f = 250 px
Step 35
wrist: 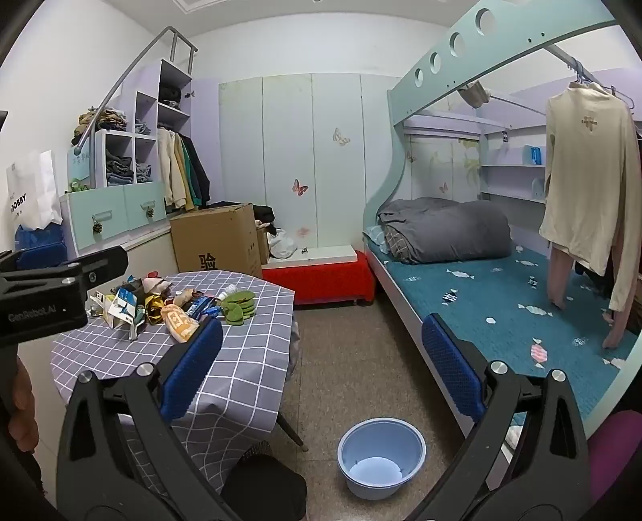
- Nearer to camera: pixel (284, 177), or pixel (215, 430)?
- Pixel (215, 430).
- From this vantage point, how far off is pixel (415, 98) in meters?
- 1.24 m.
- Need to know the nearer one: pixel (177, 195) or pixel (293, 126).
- Pixel (177, 195).
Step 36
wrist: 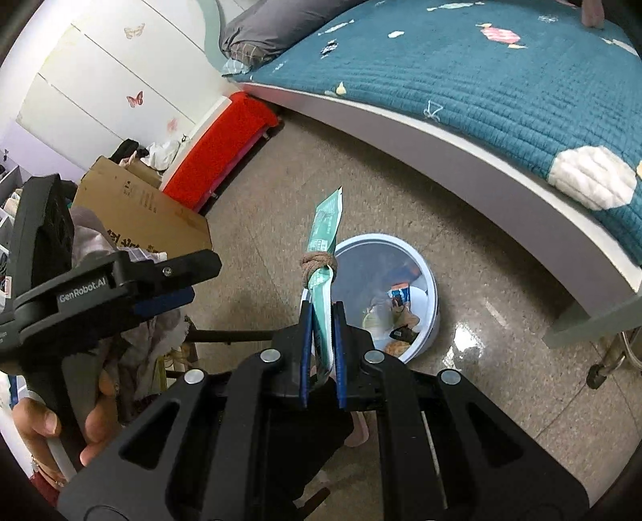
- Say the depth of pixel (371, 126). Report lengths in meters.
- 0.41 m.
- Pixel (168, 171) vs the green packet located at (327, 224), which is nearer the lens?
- The green packet located at (327, 224).
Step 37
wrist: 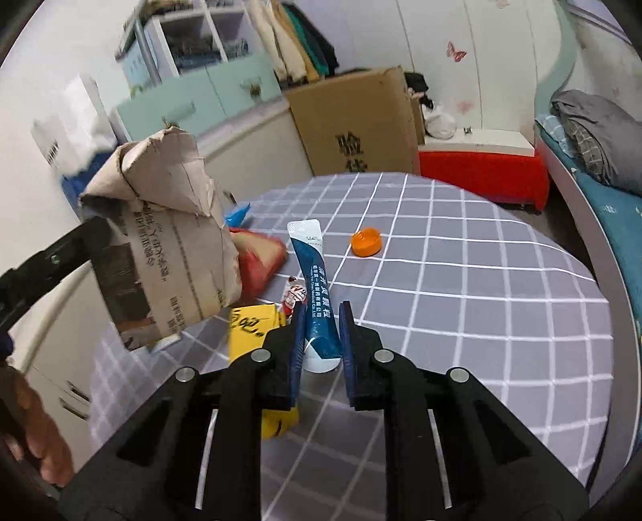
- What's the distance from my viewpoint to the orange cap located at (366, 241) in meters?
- 0.23 m.
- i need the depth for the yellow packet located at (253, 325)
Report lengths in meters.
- 0.16 m.
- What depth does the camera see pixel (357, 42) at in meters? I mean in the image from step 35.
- 1.57 m.
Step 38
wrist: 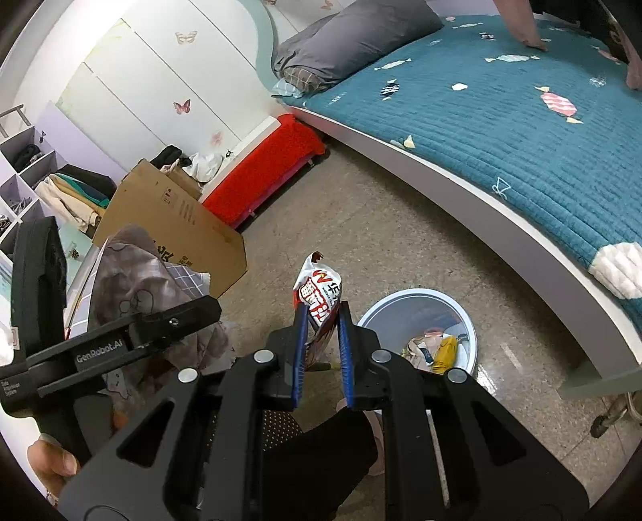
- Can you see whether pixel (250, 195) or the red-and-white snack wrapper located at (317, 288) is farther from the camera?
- Pixel (250, 195).
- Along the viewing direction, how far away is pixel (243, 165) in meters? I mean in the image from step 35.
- 1.84 m.
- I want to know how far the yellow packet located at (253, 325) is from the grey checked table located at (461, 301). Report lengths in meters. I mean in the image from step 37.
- 0.16 m.
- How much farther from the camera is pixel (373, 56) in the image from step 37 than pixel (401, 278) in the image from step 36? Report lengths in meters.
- 0.54 m.
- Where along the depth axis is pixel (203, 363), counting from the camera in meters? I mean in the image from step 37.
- 0.19 m.
